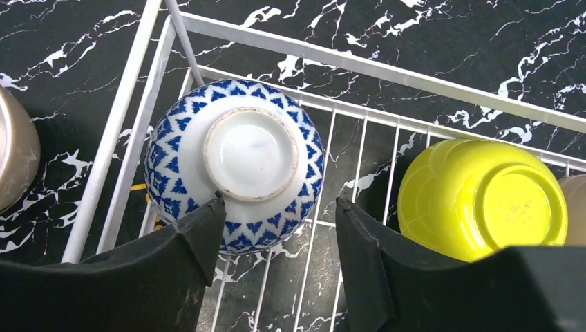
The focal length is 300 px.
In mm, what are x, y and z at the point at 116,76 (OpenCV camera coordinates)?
(-147, -77, 247)

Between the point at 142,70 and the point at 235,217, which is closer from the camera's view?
the point at 235,217

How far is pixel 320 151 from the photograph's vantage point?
0.170m

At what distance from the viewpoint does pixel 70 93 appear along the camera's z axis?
239 millimetres

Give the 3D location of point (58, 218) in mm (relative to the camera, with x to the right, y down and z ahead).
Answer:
(-180, 37, 226)

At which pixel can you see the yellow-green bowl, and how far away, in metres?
(484, 200), 0.177 metres

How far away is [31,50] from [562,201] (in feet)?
1.310

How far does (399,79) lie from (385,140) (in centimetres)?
11.0

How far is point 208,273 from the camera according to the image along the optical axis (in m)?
0.116

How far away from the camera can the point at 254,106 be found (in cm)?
15.8

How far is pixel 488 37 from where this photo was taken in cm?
31.3

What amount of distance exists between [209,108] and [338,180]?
0.143 metres

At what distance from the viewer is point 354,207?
0.126 meters

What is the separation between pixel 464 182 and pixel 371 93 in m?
0.130

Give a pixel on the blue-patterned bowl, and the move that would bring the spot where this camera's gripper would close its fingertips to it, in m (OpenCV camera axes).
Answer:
(235,159), offset (-0.021, -0.022, 0.000)

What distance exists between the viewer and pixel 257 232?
0.158 m

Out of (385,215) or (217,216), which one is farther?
(385,215)

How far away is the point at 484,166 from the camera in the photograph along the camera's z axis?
7.27 inches

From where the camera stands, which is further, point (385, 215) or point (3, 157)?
point (385, 215)
